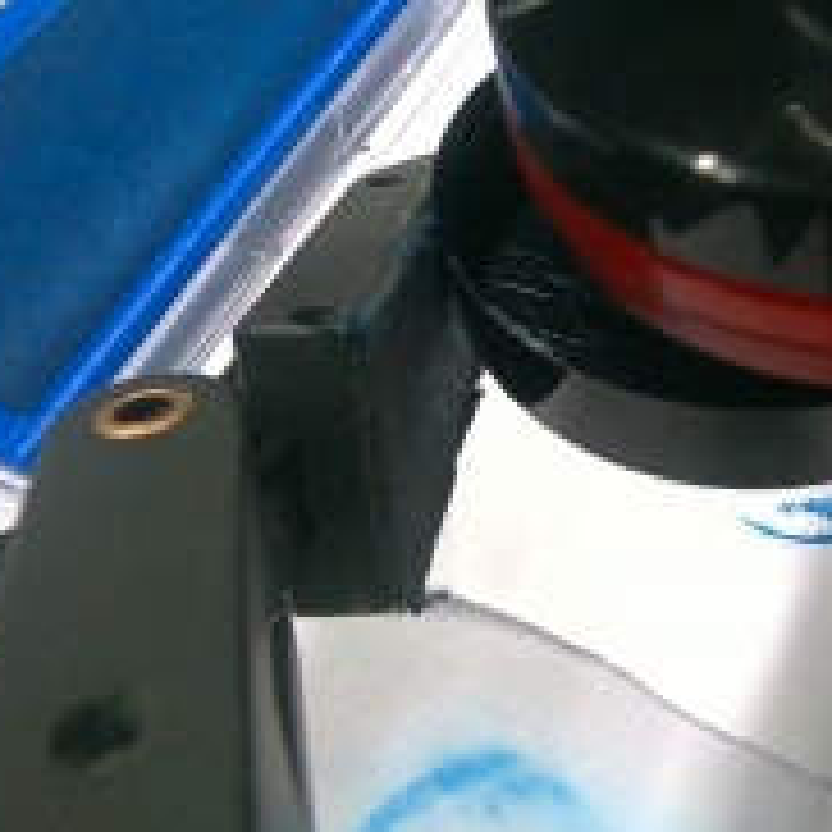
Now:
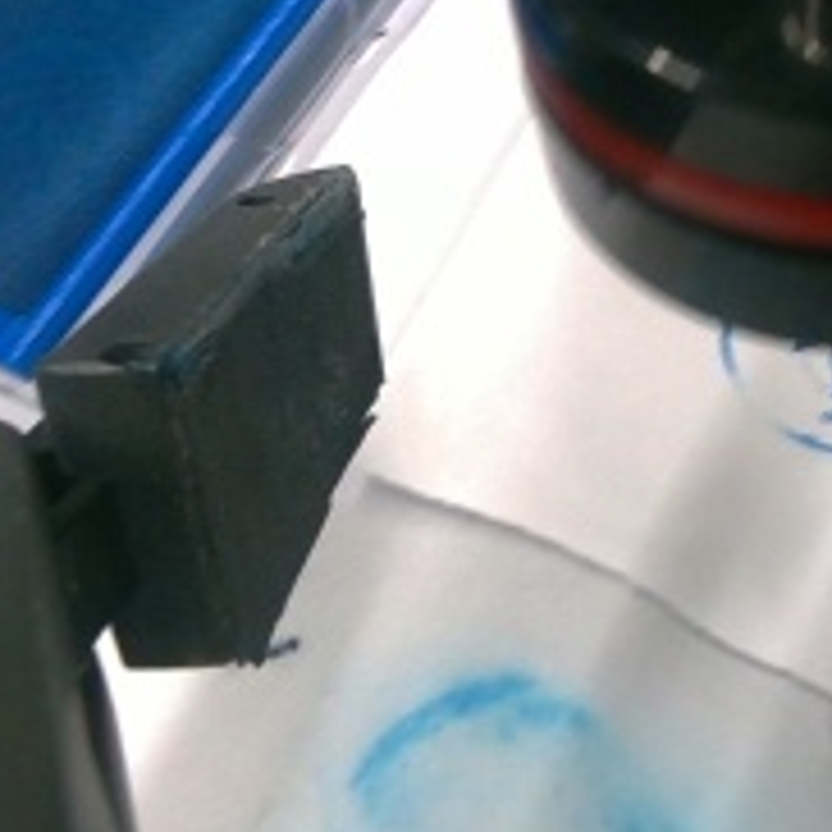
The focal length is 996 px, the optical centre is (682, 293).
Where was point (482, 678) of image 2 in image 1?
[468, 756]
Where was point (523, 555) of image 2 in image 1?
[505, 639]
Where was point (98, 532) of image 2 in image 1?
on the gripper
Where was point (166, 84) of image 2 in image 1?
[165, 195]
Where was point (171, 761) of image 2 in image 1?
out of view
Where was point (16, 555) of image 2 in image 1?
on the gripper
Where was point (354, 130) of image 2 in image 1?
hidden
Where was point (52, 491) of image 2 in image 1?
on the gripper
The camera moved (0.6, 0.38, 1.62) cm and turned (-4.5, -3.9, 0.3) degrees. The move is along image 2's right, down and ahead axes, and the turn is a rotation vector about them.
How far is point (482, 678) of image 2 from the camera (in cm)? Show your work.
In image 1: (468, 756)
Lens distortion: small
With the camera's turn undone = (468, 756) rotated by (4.5, 3.9, -0.3) degrees = (546, 660)
Disparity in x = 546 - 482 = 64 px
Pixels from centre = 546 - 682 = -136 px
Depth = (focal length * move right - pixels from centre * move ahead) / disparity = (996 * 0.6 - (-136) * 1.62) / 64 = (597.6 - (-220.32)) / 64 = 817.92 / 64 = 12.8 cm
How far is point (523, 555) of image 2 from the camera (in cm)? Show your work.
In image 1: (505, 639)
Lens distortion: small
With the camera's turn undone = (505, 639) rotated by (4.5, 3.9, -0.3) degrees = (579, 551)
Disparity in x = 579 - 523 = 56 px
Pixels from centre = 579 - 682 = -103 px
Depth = (focal length * move right - pixels from centre * move ahead) / disparity = (996 * 0.6 - (-103) * 1.62) / 56 = (597.6 - (-166.86)) / 56 = 764.46 / 56 = 13.7 cm
